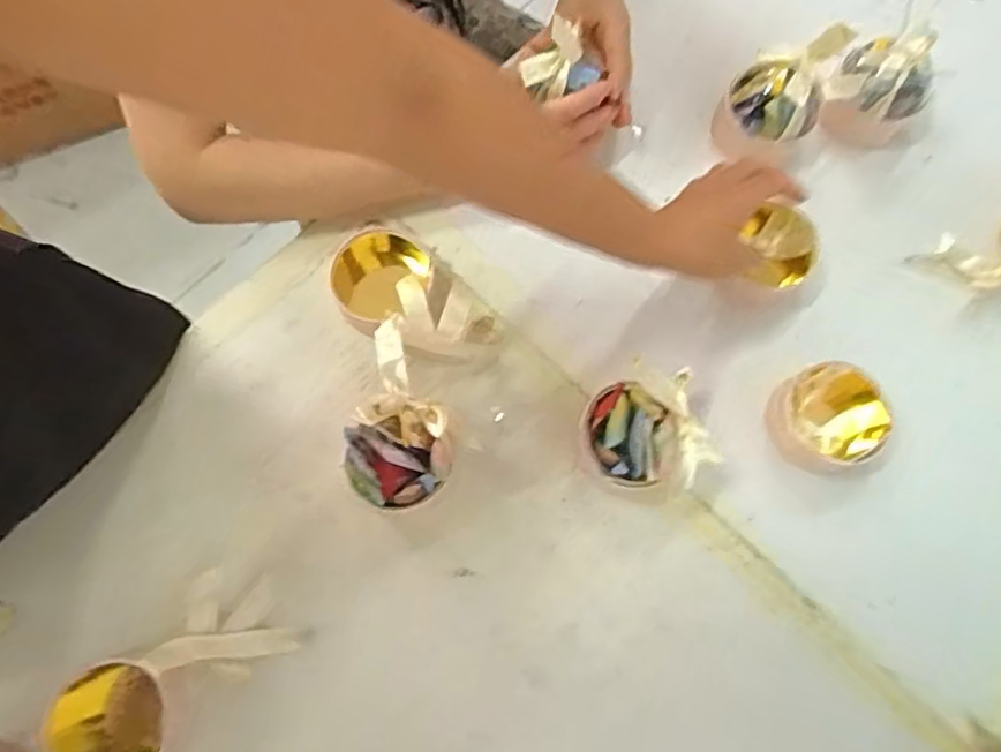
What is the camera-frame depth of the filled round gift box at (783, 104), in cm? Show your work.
Opposite edges: (840, 22), (773, 165)
Actual size across the line of sight ~ 13.5 cm
Size in pixels = sqrt((840 - 773)**2 + (165 - 22)**2) = 158 px
Focal length ~ 700 px
Distance from the camera = focal length * actual size / size in pixels = 700 * 13.5 / 158 = 59.8 cm
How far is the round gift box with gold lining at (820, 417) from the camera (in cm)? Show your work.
Opposite edges: (764, 417), (893, 417)
Actual size across the line of sight ~ 10.4 cm
Size in pixels = 893 - 764 = 129 px
Distance from the camera = focal length * actual size / size in pixels = 700 * 10.4 / 129 = 56.4 cm
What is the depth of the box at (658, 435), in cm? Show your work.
Opposite edges: (618, 380), (663, 501)
Actual size across the line of sight ~ 9.9 cm
Size in pixels = sqrt((663 - 618)**2 + (501 - 380)**2) = 129 px
Distance from the camera = focal length * actual size / size in pixels = 700 * 9.9 / 129 = 53.7 cm
